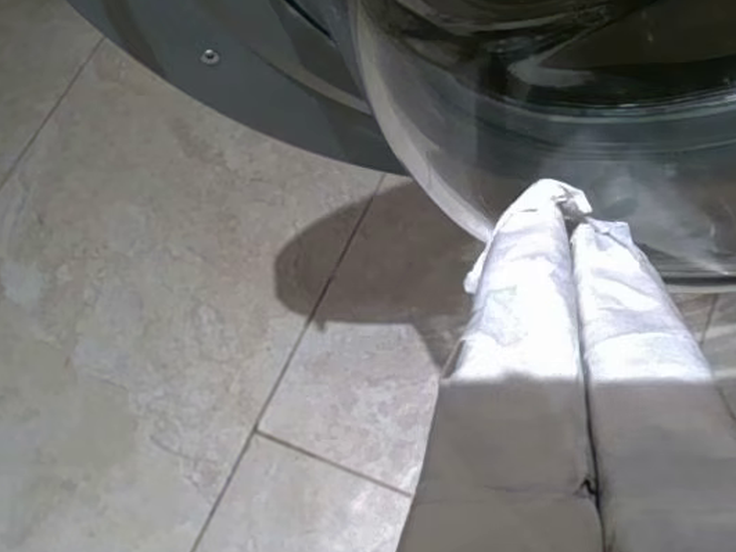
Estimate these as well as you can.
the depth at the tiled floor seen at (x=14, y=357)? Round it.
Somewhere near 83 centimetres.
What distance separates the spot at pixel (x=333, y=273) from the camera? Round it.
Approximately 83 centimetres.
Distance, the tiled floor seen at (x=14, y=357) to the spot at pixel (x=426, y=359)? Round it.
Around 36 centimetres.
